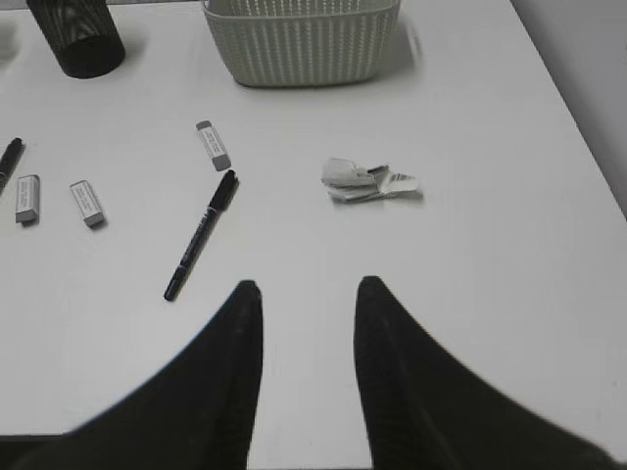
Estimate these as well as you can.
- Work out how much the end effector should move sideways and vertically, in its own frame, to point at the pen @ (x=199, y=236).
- 3.4 in left, 4.2 in down.
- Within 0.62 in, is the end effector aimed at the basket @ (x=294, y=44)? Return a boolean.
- False
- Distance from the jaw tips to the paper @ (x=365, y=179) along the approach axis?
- 11.1 in.
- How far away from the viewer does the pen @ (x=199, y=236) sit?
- 15.6 in.
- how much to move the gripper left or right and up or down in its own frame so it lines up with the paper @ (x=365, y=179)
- 2.0 in right, 2.6 in down.
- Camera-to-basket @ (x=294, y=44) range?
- 18.4 in.
